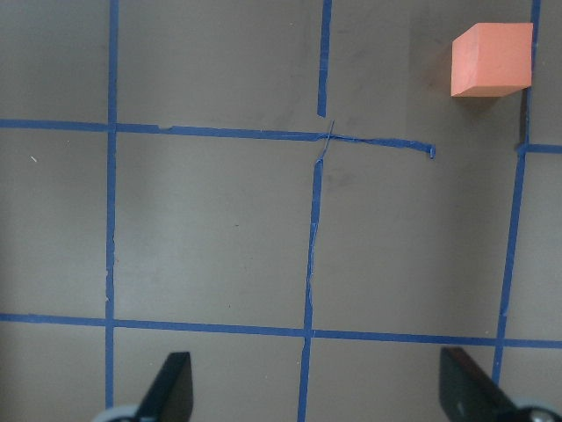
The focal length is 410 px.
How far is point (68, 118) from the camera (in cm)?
47.7
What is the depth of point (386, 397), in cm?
51.1
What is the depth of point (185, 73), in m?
0.470
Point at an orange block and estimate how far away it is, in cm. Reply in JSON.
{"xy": [493, 52], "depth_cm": 40.8}
